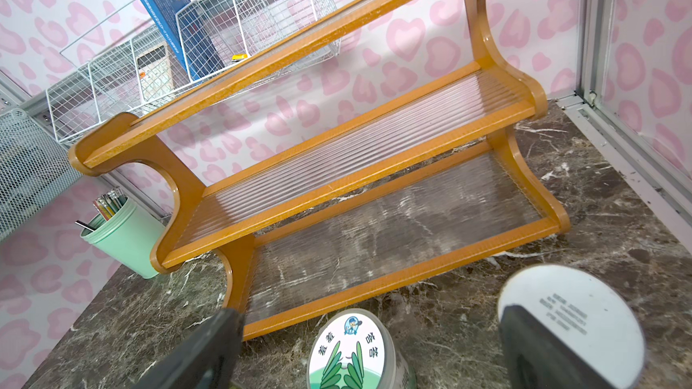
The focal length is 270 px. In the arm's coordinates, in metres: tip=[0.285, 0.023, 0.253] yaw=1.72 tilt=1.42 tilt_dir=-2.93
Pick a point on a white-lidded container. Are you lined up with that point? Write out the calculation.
White-lidded container: at (359, 373)
Where the gripper would land, going straight down: below the image
Gap right in the image ≈ -0.074 m
Gap up in the image ≈ 0.047 m
Image right, in the arm's axes = (cos(yaw), sin(yaw)) = (cos(1.72), sin(1.72)) = (-0.149, 0.989)
Image up, in the arm's axes = (-sin(yaw), cos(yaw)) = (-0.989, -0.149)
Move = gap right * image right + gap up * image up = -0.074 * (-0.149, 0.989) + 0.047 * (-0.989, -0.149) = (-0.035, -0.080) m
Target = tip + move = (0.285, 0.023) + (-0.035, -0.080) = (0.250, -0.057) m
Length of the move = sqrt((-0.035)^2 + (-0.080)^2) = 0.087 m
Lined up (within 0.02 m)? 0.087 >= 0.02, so no
